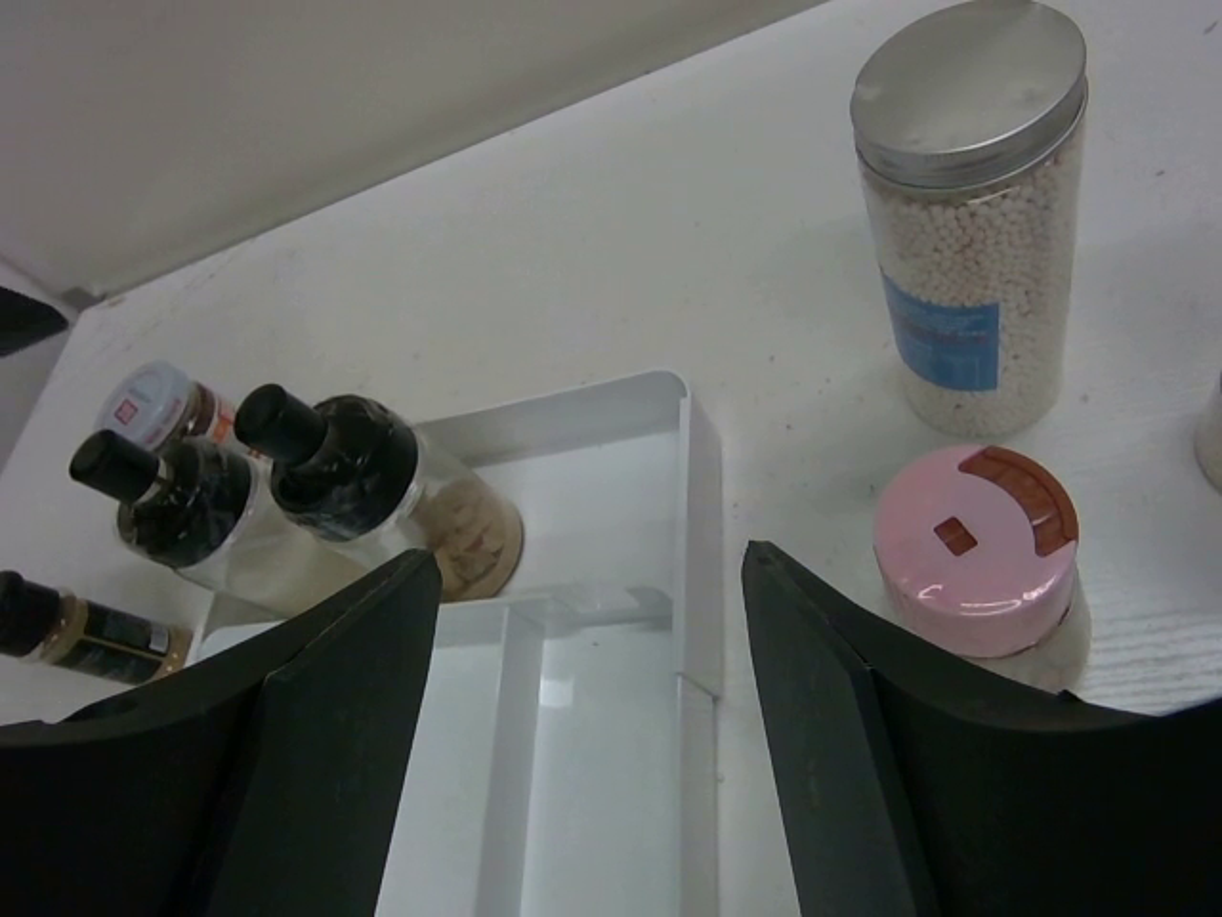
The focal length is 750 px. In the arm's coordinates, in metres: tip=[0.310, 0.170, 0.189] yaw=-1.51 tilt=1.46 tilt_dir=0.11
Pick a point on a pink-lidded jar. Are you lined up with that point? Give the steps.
Pink-lidded jar: at (974, 524)
Where the gripper would land if it went straight down: (802, 741)
Gap right in the picture ~ 0.072 m
Gap up in the picture ~ 0.022 m
Picture right, in the arm's axes = (cos(yaw), sin(yaw)) = (cos(-1.51), sin(-1.51)) = (0.061, -0.998)
Picture up, in the arm's axes = (-sin(yaw), cos(yaw)) = (0.998, 0.061)
Move = gap right * picture right + gap up * picture up = 0.072 * (0.061, -0.998) + 0.022 * (0.998, 0.061) = (0.026, -0.071) m
Goal = tip + move = (0.310, 0.170) + (0.026, -0.071) = (0.336, 0.099) m
Length of the move = sqrt(0.026**2 + (-0.071)**2) = 0.076 m
Lined up (within 0.02 m)? 0.076 >= 0.02, so no
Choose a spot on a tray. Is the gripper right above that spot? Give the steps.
Tray: at (562, 784)
Where the gripper would land if it went straight down: (802, 741)
Gap right in the picture ~ -0.099 m
Gap up in the picture ~ -0.007 m
Picture right, in the arm's axes = (cos(yaw), sin(yaw)) = (cos(-1.51), sin(-1.51)) = (0.061, -0.998)
Picture up, in the arm's axes = (-sin(yaw), cos(yaw)) = (0.998, 0.061)
Move = gap right * picture right + gap up * picture up = -0.099 * (0.061, -0.998) + (-0.007) * (0.998, 0.061) = (-0.013, 0.098) m
Goal = tip + move = (0.310, 0.170) + (-0.013, 0.098) = (0.297, 0.268) m
Length of the move = sqrt((-0.013)**2 + 0.098**2) = 0.099 m
Lined up (within 0.02 m)? 0.099 >= 0.02, so no
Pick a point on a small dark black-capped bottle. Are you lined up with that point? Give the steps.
Small dark black-capped bottle: at (48, 625)
Where the gripper would land if it went straight down: (802, 741)
Gap right in the picture ~ -0.349 m
Gap up in the picture ~ 0.075 m
Picture right, in the arm's axes = (cos(yaw), sin(yaw)) = (cos(-1.51), sin(-1.51)) = (0.061, -0.998)
Picture up, in the arm's axes = (-sin(yaw), cos(yaw)) = (0.998, 0.061)
Move = gap right * picture right + gap up * picture up = -0.349 * (0.061, -0.998) + 0.075 * (0.998, 0.061) = (0.054, 0.353) m
Goal = tip + move = (0.310, 0.170) + (0.054, 0.353) = (0.364, 0.523) m
Length of the move = sqrt(0.054**2 + 0.353**2) = 0.357 m
Lined up (within 0.02 m)? 0.357 >= 0.02, so no
